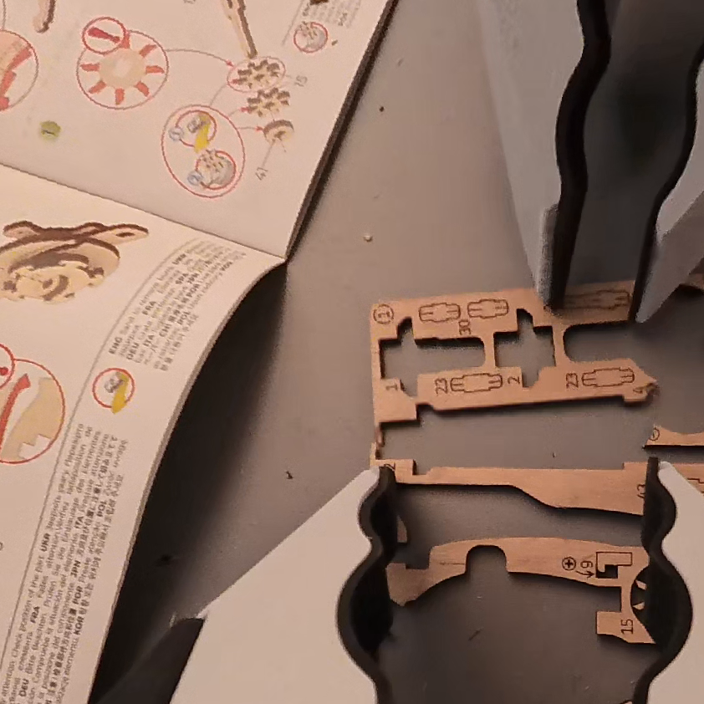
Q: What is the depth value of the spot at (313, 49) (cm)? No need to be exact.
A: 20 centimeters
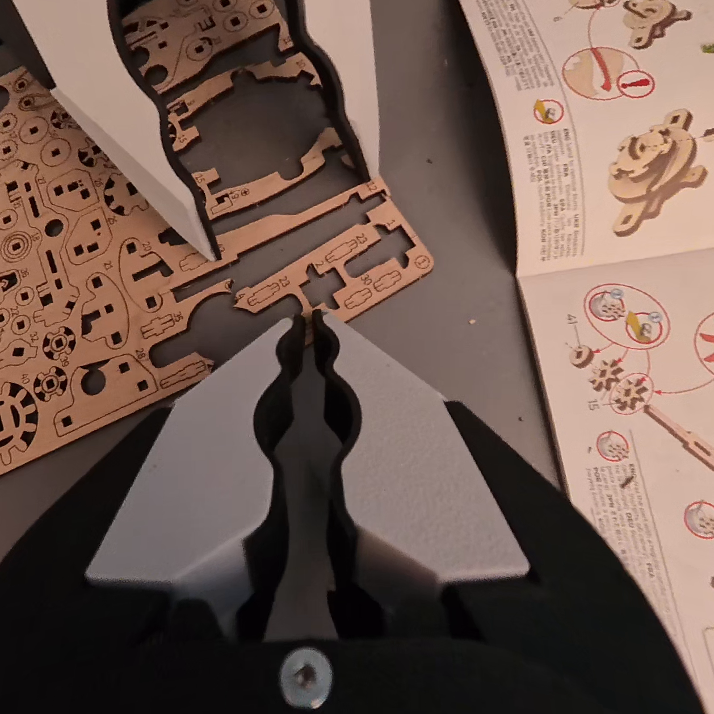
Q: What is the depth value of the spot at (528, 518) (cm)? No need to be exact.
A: 8 centimeters
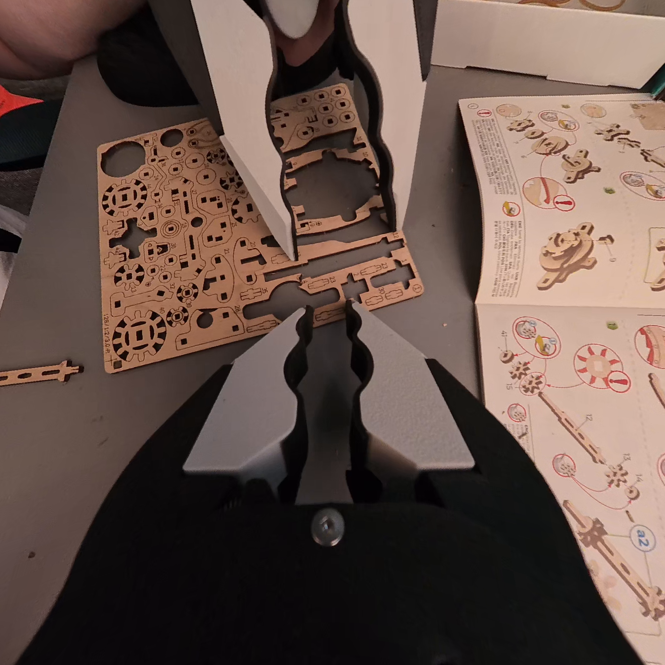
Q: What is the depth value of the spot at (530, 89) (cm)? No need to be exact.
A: 19 centimeters
